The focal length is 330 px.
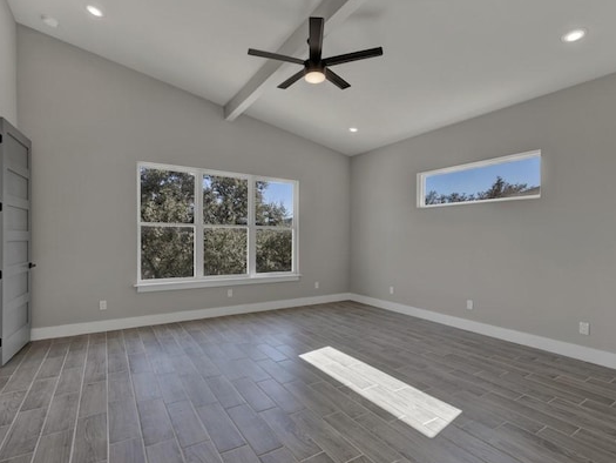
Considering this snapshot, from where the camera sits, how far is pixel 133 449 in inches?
78.0

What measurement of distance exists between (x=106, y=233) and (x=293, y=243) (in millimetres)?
2965

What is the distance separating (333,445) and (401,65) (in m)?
3.57

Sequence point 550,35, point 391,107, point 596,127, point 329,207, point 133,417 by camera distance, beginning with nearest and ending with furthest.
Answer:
1. point 133,417
2. point 550,35
3. point 596,127
4. point 391,107
5. point 329,207

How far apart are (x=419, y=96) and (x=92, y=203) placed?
14.5 ft

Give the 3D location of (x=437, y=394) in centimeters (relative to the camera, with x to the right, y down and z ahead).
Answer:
(107, 134, 269)

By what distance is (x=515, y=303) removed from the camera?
4.05 metres

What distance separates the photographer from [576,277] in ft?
11.6

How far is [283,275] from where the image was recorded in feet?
19.4

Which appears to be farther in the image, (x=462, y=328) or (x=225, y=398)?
(x=462, y=328)

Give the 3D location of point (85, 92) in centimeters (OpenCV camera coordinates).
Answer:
(-286, -178, 435)

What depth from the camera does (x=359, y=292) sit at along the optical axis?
6519mm

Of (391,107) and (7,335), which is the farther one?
(391,107)

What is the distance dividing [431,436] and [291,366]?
4.92ft

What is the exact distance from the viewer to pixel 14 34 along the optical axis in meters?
3.91

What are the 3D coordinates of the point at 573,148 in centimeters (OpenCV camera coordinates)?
(290, -90, 359)

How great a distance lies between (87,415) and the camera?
7.74ft

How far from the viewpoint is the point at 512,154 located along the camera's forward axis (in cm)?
416

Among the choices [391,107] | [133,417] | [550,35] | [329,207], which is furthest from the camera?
[329,207]

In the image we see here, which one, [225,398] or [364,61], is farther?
[364,61]

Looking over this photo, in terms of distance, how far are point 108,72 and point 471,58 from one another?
14.6 ft

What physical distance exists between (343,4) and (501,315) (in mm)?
3936

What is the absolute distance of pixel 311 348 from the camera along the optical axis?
3.78 m
